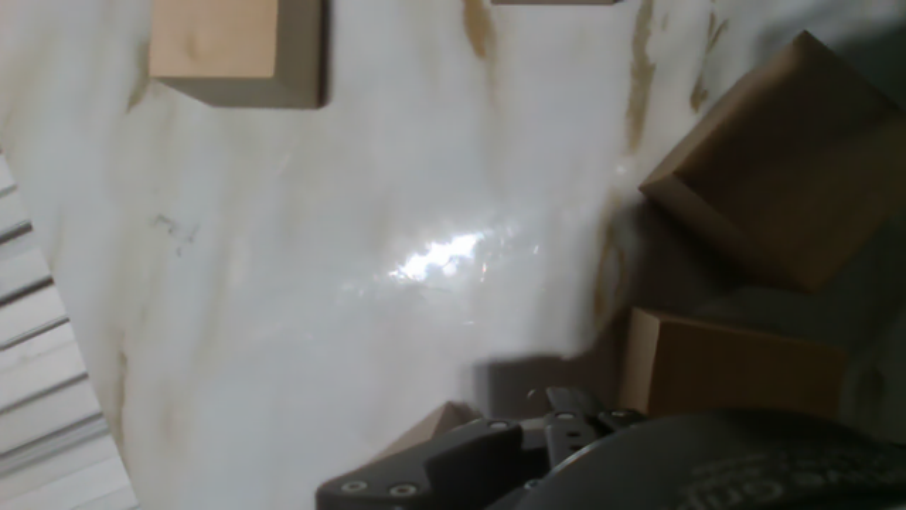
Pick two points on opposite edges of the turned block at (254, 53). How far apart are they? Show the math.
True size ≈ 6.8 cm
Opposite edges: (150, 53), (323, 53)
Size in the image = 323 - 150 = 173 px
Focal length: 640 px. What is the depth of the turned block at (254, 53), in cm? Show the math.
Distance = focal length · true size / size in the image = 640 · 6.8 / 173 = 25.2 cm
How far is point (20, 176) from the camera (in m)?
0.291
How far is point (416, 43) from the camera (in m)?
0.273
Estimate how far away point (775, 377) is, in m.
0.201
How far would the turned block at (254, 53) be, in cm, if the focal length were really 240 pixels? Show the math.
Distance = focal length · true size / size in the image = 240 · 6.8 / 173 = 9.4 cm
